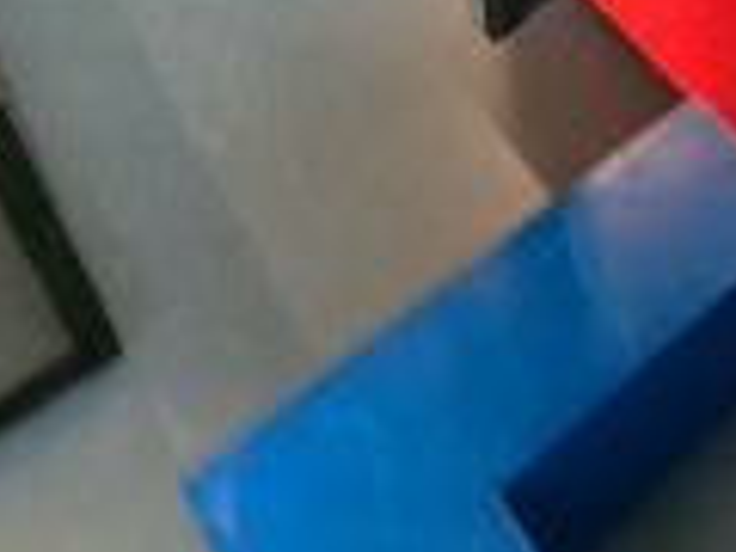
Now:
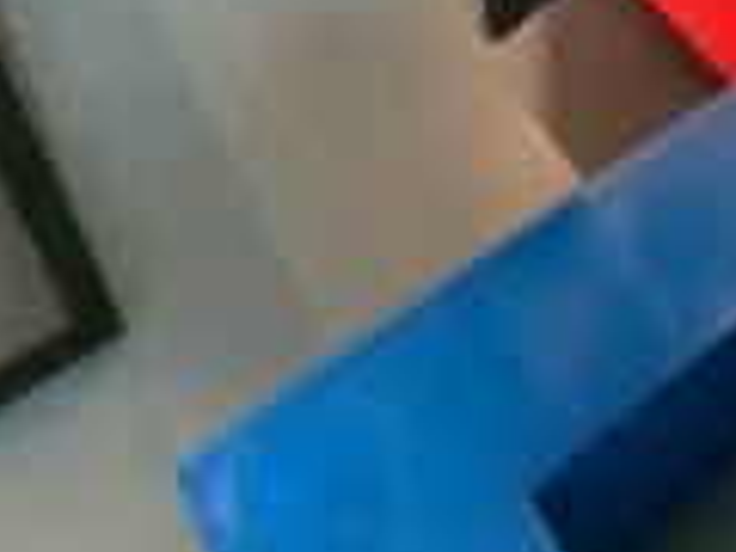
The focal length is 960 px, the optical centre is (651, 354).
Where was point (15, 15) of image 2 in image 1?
[7, 56]
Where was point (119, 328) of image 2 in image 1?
[119, 350]
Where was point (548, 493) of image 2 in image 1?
[516, 489]
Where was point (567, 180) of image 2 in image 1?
[536, 198]
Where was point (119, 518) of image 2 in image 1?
[125, 526]
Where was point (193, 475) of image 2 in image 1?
[195, 485]
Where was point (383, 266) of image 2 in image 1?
[363, 282]
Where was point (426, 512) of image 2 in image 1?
[407, 509]
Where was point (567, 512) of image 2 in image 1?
[533, 505]
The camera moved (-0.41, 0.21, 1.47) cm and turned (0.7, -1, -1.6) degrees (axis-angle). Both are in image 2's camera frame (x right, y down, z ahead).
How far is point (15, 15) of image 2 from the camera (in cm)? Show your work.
Same point in image 1: (7, 56)
Lens distortion: small, but non-square pixels can throw off triangulation
Depth by eye ≈ 21.3 cm
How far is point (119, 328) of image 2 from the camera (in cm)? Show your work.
Same point in image 1: (119, 350)
Lens distortion: small
Corrected for the turn = (119, 350) rotated by (-0.7, 1, 1.6) degrees = (141, 347)
Parallax in x = 141 - 119 = 22 px
Pixels from centre = 141 - 651 = -510 px
Depth = (focal length · move right - pixels from centre · move ahead) / parallax = (960 · (-0.41) - (-510) · 1.47) / 22 = (-393.6 - (-749.7)) / 22 = 356.1 / 22 = 16.2 cm
